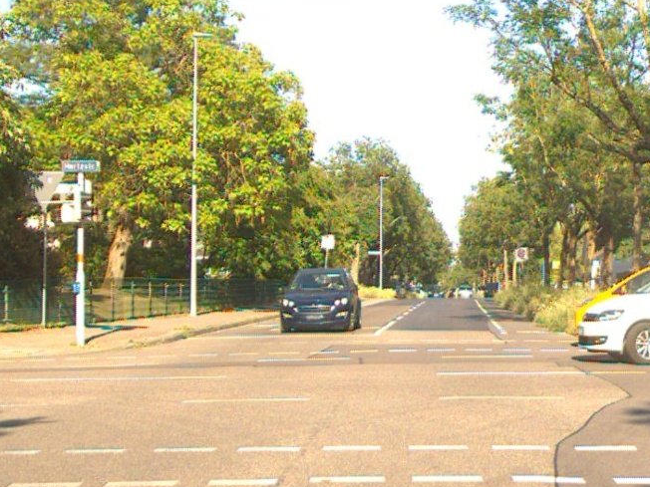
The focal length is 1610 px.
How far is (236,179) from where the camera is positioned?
5699 centimetres

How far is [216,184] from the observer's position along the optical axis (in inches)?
2280

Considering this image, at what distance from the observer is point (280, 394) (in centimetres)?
1922

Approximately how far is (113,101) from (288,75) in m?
5.80

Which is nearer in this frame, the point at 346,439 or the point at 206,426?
the point at 346,439

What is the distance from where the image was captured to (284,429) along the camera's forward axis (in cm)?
1476

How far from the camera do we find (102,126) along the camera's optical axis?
2021 inches

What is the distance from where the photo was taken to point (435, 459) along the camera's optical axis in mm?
12352

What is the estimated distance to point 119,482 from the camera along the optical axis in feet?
37.8

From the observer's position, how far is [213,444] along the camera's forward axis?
45.0 ft

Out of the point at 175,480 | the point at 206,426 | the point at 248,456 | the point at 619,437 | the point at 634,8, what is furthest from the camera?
the point at 634,8

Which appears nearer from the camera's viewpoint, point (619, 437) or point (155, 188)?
point (619, 437)

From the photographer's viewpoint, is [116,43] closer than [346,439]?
No

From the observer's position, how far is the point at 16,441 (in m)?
14.4

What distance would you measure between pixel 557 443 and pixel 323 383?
292 inches

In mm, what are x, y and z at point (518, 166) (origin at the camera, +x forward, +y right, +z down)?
(73586, 8891, -3362)

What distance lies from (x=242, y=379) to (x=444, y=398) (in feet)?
14.6

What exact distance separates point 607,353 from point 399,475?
16.3 metres

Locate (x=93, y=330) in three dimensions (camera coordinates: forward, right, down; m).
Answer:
(37.03, -5.18, 1.85)

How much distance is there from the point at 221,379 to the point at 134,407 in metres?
4.28

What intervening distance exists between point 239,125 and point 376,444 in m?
41.0

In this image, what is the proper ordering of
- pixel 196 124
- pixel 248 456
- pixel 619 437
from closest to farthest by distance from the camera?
pixel 248 456 → pixel 619 437 → pixel 196 124

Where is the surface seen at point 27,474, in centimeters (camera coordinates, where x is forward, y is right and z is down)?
(1211, -216, 161)
